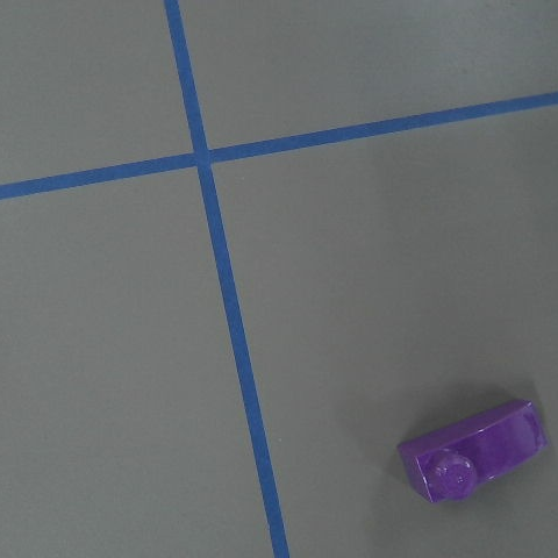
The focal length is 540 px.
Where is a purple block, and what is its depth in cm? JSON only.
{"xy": [451, 459], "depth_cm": 32.1}
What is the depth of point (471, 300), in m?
0.387
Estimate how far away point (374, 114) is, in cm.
39.5
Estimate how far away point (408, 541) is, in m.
0.365
